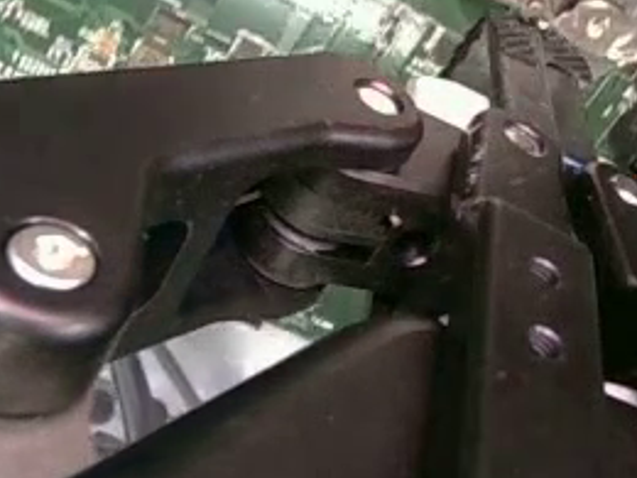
Measure the spot at [493, 158] to the spot at [23, 145], straight line. (Unit: cm) Return JSON.

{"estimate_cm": 5.6}

Measure the spot at [86, 172] to the spot at [520, 349], straight line. (Unit: cm) Return JSON.

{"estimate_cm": 3.8}

Measure the spot at [599, 457] to the spot at [420, 199], straight line. (Unit: cm) Return JSON.

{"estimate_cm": 4.7}

Report the depth value at the spot at [86, 172]. (Unit: cm) Return JSON.

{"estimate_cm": 8.2}

